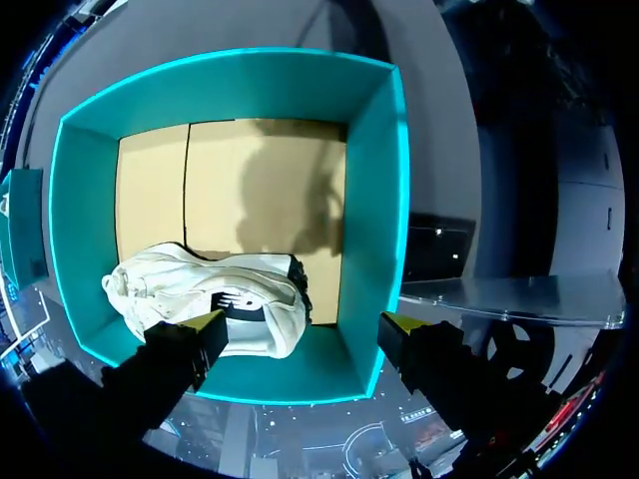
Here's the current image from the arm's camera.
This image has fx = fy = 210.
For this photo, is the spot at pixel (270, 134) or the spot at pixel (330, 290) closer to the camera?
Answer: The spot at pixel (270, 134).
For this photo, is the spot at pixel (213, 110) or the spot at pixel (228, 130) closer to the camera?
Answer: The spot at pixel (213, 110).
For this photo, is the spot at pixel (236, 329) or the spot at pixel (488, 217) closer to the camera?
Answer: The spot at pixel (236, 329).
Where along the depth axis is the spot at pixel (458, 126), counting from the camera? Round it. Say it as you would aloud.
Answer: Twenty-seven centimetres.
